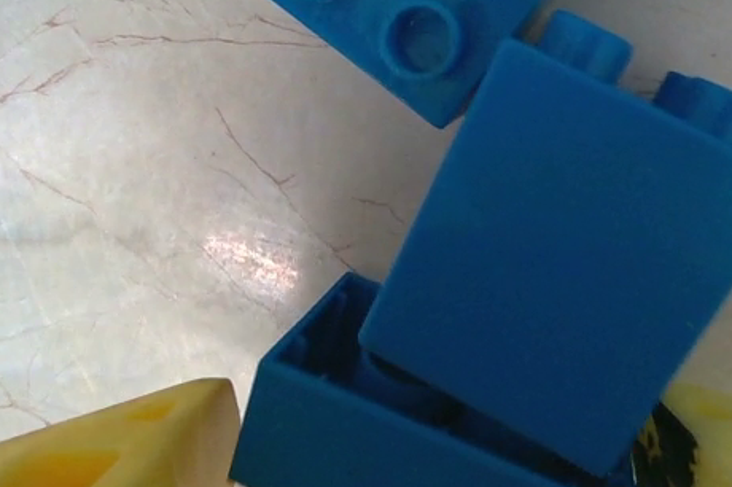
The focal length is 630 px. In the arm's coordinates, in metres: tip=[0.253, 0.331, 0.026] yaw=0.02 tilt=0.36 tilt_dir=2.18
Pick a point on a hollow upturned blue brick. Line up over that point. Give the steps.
Hollow upturned blue brick: at (414, 446)
Where the gripper would land: (432, 411)
Gap right in the picture ≈ 0.002 m
Gap up in the picture ≈ 0.007 m (measured in the arm's xy plane; from this camera angle, the point appears below the landing spot)
Picture right, in the arm's axes = (cos(yaw), sin(yaw)) = (cos(0.02), sin(0.02)) = (1.000, 0.020)
Picture up, in the arm's axes = (-sin(yaw), cos(yaw)) = (-0.020, 1.000)
Move = gap right × picture right + gap up × picture up = 0.002 × (1.000, 0.020) + 0.007 × (-0.020, 1.000) = (0.002, 0.007) m
Goal = tip + move = (0.253, 0.331) + (0.002, 0.007) = (0.255, 0.338) m
Length of the move = √(0.002² + 0.007²) = 0.007 m
Lined up to begin with (within 0.02 m)? 0.007 < 0.02, so yes
